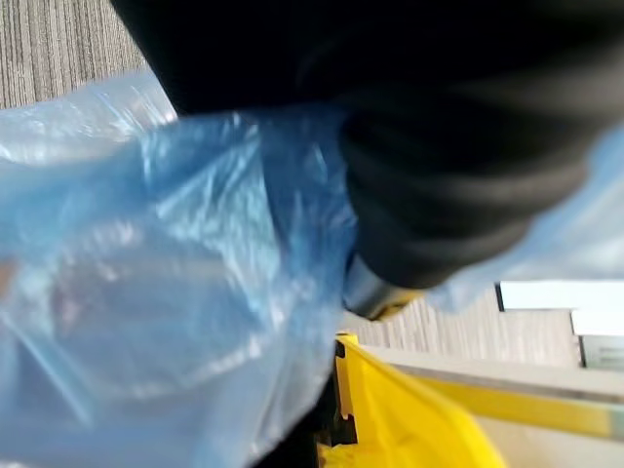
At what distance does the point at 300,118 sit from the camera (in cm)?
8.2

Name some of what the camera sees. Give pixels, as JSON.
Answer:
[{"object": "bag", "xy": [175, 272]}, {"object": "yellow lid", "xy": [401, 409]}]

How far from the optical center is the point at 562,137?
0.072 metres

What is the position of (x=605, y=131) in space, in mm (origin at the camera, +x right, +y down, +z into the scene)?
(66, -28, 70)

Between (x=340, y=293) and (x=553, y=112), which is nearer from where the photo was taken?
(x=553, y=112)

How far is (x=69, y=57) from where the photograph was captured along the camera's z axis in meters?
0.519

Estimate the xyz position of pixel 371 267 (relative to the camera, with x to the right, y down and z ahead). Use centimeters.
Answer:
(1.5, 0.4, 8.3)

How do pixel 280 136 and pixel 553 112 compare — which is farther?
pixel 280 136

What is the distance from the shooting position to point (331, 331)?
115 millimetres

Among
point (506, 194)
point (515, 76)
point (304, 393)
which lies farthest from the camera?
point (304, 393)

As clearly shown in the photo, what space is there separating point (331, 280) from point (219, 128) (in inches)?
2.49

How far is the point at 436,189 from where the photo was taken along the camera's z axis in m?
0.085

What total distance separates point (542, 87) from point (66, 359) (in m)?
0.261

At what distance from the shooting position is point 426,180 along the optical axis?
84mm

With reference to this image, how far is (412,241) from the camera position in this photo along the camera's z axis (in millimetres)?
75

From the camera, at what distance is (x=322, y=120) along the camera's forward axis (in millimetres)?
76

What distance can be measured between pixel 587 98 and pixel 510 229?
0.042 metres
